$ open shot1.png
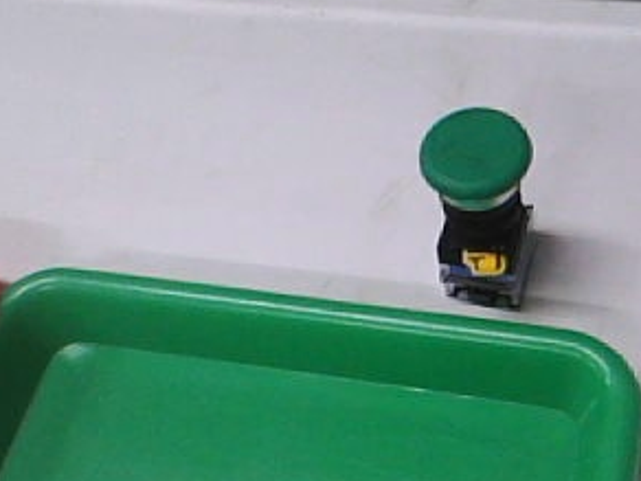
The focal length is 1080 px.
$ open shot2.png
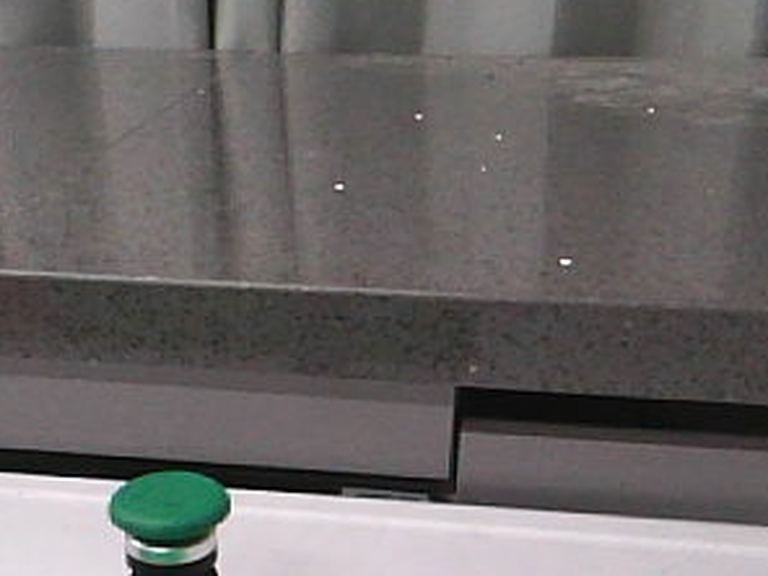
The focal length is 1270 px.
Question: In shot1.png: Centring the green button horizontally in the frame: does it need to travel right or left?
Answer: left

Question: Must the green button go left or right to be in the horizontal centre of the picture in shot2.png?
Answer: right

